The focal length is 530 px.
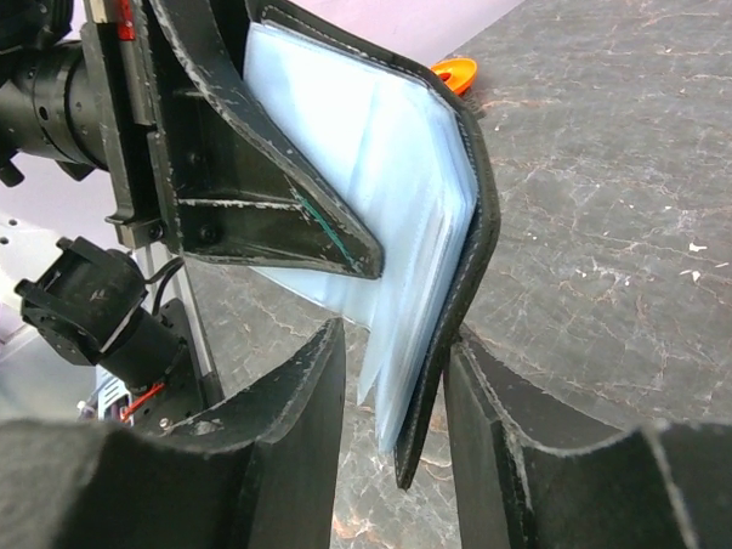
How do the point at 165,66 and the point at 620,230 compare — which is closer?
the point at 165,66

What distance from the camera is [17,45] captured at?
8.71 inches

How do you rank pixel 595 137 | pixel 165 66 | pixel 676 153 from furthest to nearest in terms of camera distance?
pixel 595 137 → pixel 676 153 → pixel 165 66

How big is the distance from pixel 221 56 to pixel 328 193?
0.058 metres

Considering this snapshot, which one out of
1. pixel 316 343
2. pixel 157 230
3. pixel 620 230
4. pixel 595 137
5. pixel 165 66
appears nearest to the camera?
pixel 316 343

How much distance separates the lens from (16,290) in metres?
0.416

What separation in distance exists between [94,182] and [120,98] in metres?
0.602

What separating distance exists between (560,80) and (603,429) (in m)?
0.570

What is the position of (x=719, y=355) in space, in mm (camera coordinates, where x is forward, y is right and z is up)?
(290, 205, -47)

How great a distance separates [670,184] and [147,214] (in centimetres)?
37.3

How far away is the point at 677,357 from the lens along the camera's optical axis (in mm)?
301

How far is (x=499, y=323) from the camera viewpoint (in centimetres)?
38.2

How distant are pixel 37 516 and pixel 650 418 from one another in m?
0.319

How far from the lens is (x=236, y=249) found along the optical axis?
0.671 ft

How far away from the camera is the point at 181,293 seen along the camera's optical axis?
0.628 metres

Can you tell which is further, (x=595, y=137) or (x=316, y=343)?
(x=595, y=137)

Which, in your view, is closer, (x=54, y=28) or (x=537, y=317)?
(x=54, y=28)

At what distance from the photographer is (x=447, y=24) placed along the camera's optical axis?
2.624 feet

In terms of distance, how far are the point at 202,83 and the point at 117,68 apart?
38 mm

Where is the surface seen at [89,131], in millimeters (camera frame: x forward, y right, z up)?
(216, -110, 57)

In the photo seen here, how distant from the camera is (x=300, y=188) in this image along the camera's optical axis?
0.182 m

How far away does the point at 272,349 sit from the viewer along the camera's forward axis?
1.592 ft

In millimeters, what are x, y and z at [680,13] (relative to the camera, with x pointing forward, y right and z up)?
(542, 342, 283)
